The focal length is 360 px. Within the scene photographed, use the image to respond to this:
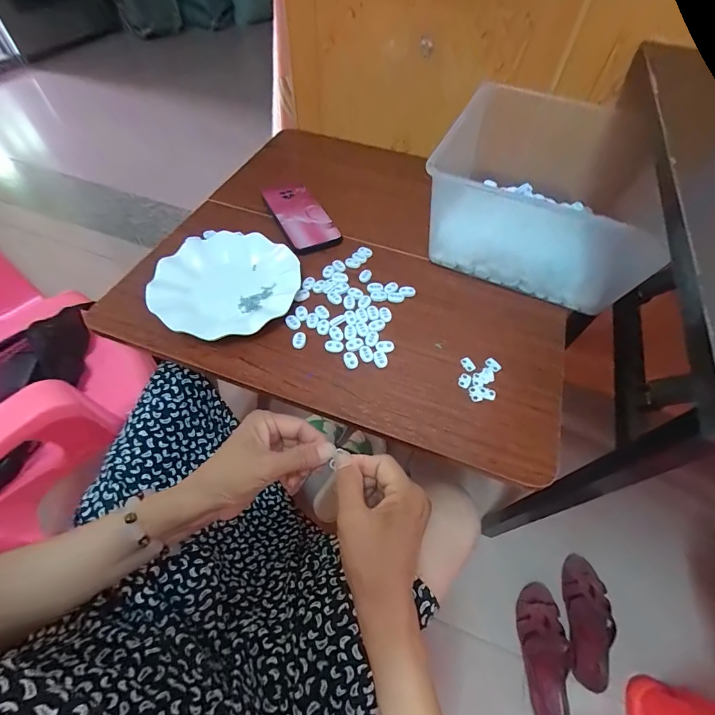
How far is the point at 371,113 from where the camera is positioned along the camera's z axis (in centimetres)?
92.1

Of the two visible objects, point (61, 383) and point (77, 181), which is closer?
point (61, 383)

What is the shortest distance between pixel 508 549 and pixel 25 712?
890 mm

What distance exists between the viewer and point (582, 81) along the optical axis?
56.7 cm

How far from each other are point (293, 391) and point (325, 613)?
238 millimetres

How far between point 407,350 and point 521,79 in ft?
1.677

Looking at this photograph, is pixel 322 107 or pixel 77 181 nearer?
pixel 322 107

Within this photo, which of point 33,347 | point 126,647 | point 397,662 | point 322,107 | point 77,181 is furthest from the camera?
point 77,181

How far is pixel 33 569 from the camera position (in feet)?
0.957

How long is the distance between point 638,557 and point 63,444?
3.610ft

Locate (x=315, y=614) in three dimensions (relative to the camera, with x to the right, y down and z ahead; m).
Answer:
(-0.045, 0.274, 0.386)

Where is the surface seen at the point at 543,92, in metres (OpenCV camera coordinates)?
(0.297, -0.424, 0.579)

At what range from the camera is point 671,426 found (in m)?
0.370

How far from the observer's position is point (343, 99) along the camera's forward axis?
0.844 m

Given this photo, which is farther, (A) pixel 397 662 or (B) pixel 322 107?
(B) pixel 322 107

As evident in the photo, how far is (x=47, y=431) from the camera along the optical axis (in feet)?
1.520

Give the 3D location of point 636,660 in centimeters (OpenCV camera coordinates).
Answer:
(54.5, 59.3, 70.7)

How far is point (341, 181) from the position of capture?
78.5cm

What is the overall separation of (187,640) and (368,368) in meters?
0.329

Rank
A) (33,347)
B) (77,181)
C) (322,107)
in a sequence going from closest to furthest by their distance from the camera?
(33,347) < (322,107) < (77,181)

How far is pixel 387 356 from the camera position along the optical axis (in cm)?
44.3

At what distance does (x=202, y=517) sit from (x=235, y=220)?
1.559 ft

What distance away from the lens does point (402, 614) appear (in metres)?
0.259
